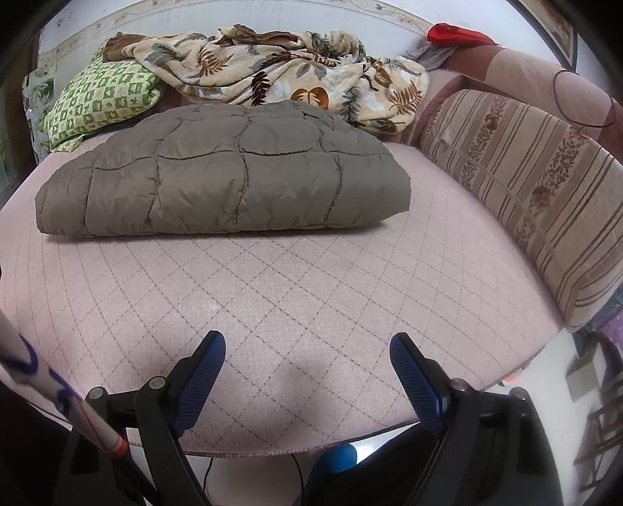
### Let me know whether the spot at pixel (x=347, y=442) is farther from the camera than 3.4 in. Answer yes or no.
Yes.

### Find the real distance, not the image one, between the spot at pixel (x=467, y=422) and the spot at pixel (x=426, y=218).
38.3 cm.

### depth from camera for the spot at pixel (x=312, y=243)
28.3 cm.

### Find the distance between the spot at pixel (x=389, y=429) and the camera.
16.3 cm.

